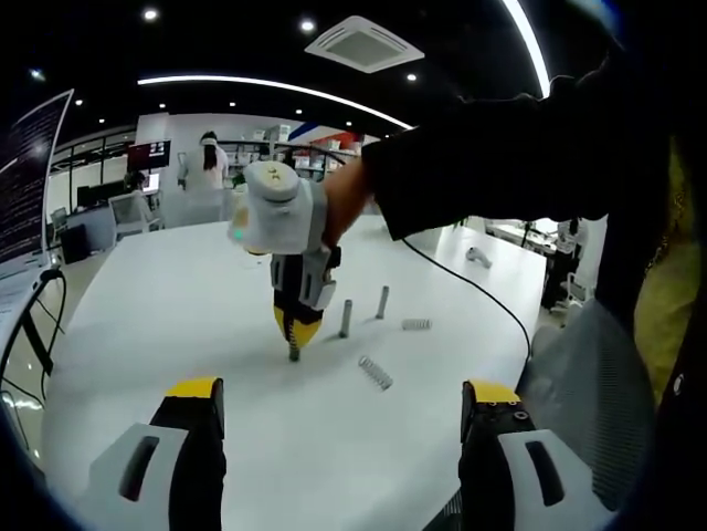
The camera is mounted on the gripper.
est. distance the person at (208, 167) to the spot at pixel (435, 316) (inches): 93.1
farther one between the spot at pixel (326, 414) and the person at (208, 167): person at (208, 167)
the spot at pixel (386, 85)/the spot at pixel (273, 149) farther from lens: spot at pixel (273, 149)
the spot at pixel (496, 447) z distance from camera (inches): 1.9
